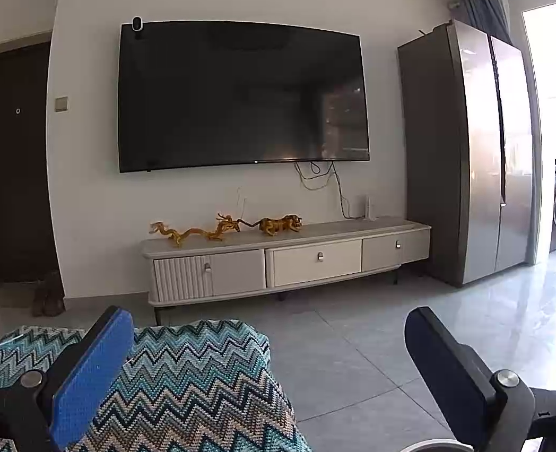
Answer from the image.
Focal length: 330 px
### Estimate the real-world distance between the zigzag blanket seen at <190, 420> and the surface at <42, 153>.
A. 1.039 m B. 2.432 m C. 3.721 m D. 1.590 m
B

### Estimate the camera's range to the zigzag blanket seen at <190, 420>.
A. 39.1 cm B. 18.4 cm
A

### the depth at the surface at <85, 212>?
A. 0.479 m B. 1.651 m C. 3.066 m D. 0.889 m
B

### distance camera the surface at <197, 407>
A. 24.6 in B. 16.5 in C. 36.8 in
B

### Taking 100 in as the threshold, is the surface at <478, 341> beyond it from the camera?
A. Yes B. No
B

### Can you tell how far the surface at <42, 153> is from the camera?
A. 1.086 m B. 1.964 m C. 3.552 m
B

